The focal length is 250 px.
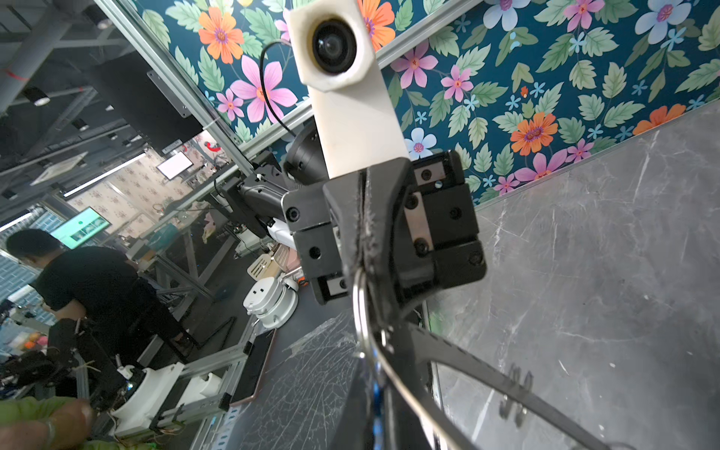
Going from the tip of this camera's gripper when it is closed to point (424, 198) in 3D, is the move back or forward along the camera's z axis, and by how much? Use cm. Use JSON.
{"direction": "forward", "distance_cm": 4.7}

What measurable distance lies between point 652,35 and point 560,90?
6.78 inches

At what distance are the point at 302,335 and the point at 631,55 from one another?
0.924 m

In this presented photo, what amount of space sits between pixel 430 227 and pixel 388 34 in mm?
510

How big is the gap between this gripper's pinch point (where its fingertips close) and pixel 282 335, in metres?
0.661

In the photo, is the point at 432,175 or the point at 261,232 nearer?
the point at 432,175

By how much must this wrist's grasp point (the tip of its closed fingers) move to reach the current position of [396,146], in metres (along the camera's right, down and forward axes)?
(0.012, -0.088, 0.048)

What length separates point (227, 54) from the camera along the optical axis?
52.9 cm

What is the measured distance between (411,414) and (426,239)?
3.10 inches

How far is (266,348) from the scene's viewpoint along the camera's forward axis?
647 mm

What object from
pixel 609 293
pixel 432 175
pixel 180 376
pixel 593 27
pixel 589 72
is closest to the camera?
pixel 432 175

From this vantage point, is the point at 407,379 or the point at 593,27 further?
the point at 593,27

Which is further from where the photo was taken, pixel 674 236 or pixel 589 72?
pixel 589 72

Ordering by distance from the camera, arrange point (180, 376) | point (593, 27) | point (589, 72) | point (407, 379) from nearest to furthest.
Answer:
point (407, 379) < point (593, 27) < point (589, 72) < point (180, 376)

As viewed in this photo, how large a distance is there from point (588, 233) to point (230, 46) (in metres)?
0.765

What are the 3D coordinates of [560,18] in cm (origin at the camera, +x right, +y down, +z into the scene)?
(35.4, -36.1, 49.0)

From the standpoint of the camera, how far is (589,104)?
1.877 ft

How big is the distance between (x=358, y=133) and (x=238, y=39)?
1.800 ft

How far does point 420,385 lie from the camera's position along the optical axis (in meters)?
0.073

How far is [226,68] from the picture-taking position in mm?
542

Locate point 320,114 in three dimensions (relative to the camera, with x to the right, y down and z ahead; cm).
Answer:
(-3.2, -5.4, 14.1)

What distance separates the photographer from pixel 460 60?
0.533 m

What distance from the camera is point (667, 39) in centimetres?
50.2

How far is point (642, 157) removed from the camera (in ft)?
1.613

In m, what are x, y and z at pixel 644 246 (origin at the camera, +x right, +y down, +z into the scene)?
(0.404, 0.043, 0.383)

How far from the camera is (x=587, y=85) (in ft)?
1.809

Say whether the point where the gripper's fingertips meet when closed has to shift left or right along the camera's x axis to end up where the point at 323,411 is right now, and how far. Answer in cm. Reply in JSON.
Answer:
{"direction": "left", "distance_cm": 9.8}
